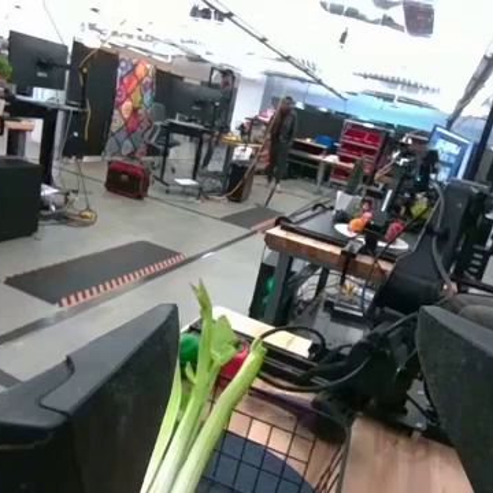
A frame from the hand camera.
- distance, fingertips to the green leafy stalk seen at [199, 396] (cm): 42
